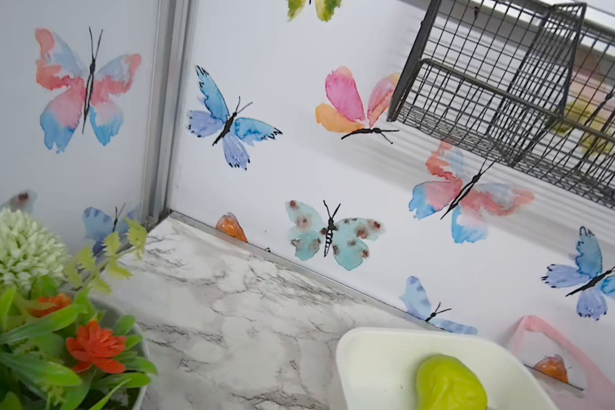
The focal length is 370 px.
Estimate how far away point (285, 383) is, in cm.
39.6
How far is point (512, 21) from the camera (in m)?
0.38
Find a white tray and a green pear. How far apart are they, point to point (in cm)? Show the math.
White tray: pixel (381, 356), depth ≈ 41.1 cm
Green pear: pixel (450, 393), depth ≈ 37.3 cm
Gap across the image ≈ 6.6 cm
Depth gap = 41.1 - 37.3 = 3.8 cm
Total distance = √(gap across the image² + depth gap²) = √(6.6² + 3.8²) = 7.6 cm
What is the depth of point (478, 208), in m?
0.50
